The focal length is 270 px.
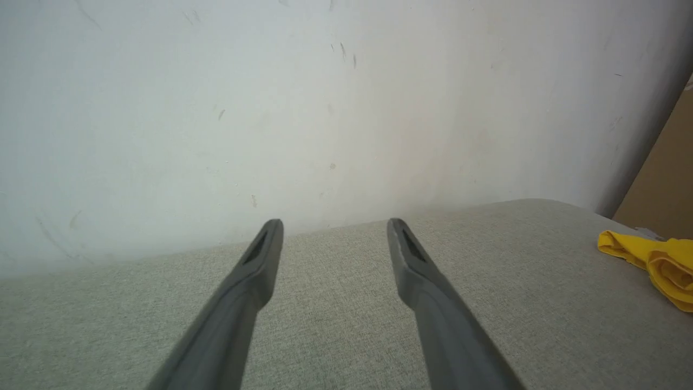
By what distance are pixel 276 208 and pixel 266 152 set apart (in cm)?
9.4

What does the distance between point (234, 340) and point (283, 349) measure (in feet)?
0.43

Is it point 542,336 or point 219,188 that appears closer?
point 542,336

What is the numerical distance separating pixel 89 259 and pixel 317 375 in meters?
0.40

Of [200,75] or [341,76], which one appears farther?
[341,76]

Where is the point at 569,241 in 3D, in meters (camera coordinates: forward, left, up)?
(0.313, -0.267, -0.065)

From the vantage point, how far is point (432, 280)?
7.4 cm

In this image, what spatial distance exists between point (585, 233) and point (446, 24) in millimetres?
346

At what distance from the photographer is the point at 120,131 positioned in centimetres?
31.4

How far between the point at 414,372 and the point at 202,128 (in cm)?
34.6

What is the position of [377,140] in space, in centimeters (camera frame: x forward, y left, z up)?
(43.8, -5.2, 7.7)

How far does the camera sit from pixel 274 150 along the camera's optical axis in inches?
15.27

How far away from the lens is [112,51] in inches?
11.00

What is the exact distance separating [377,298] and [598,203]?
36.41 inches

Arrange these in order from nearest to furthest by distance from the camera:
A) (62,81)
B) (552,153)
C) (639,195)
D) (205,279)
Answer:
(205,279), (62,81), (552,153), (639,195)

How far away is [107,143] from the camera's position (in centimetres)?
31.5

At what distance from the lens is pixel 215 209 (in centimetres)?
39.4

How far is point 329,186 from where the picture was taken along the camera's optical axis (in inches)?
17.44

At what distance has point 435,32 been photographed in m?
0.40

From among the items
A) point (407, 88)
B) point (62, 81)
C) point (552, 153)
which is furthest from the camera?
point (552, 153)

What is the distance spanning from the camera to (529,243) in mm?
306

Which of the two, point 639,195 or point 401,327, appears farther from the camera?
point 639,195

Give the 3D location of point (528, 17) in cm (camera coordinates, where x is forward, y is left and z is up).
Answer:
(44.2, -30.9, 28.9)
